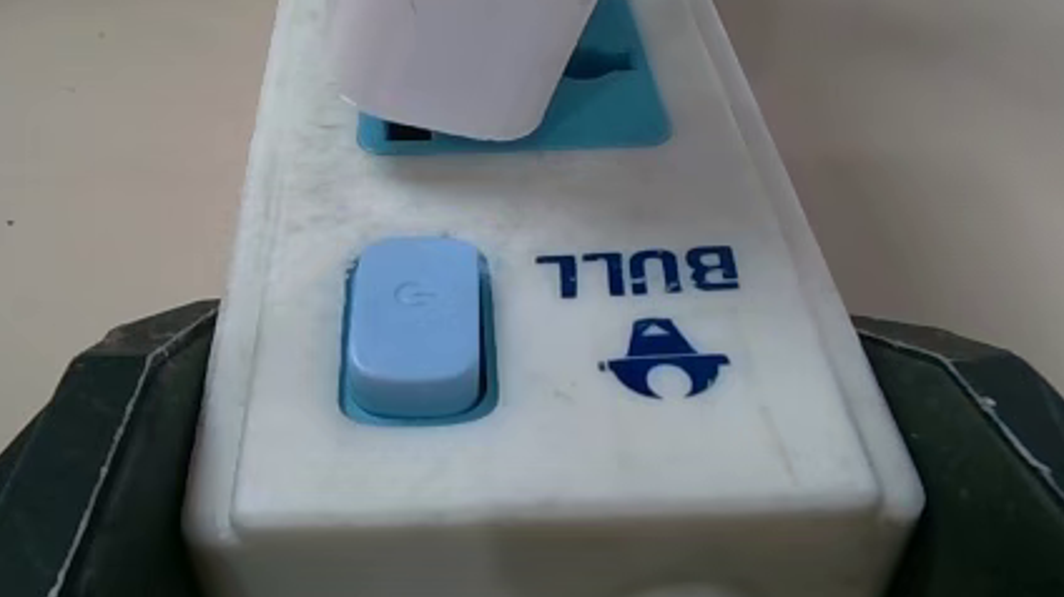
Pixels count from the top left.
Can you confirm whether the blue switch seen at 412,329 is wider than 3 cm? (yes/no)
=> no
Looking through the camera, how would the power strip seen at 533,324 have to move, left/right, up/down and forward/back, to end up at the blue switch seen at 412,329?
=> left: 1.0 cm; down: 0.0 cm; back: 0.4 cm
